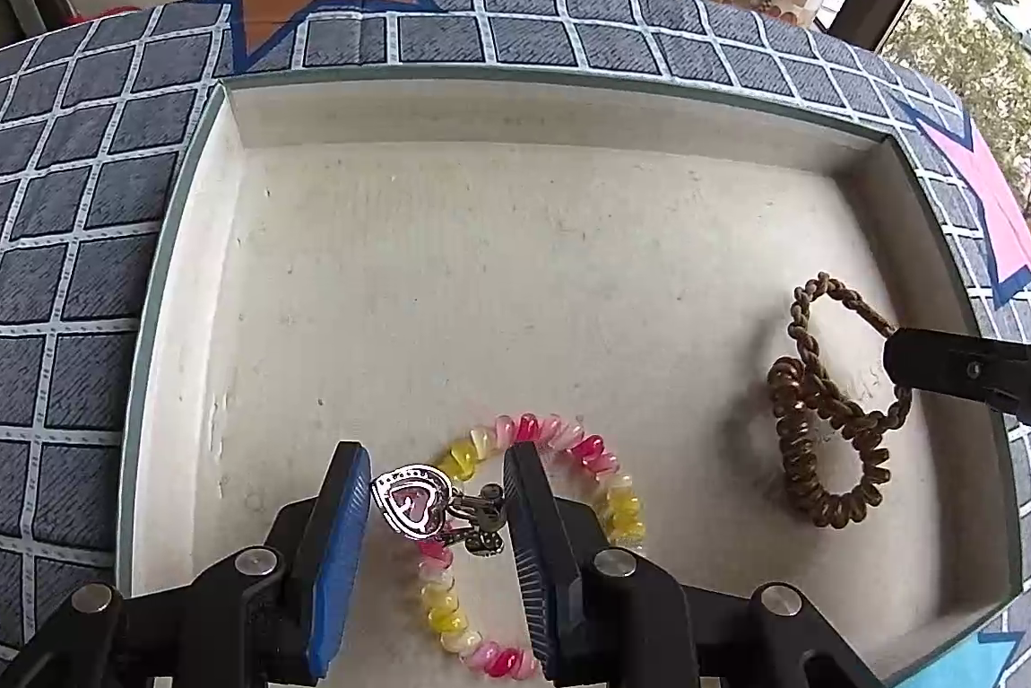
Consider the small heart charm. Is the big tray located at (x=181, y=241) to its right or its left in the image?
Left.

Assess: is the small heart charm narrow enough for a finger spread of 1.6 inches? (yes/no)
Yes.

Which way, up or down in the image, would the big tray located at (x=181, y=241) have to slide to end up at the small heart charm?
Down.

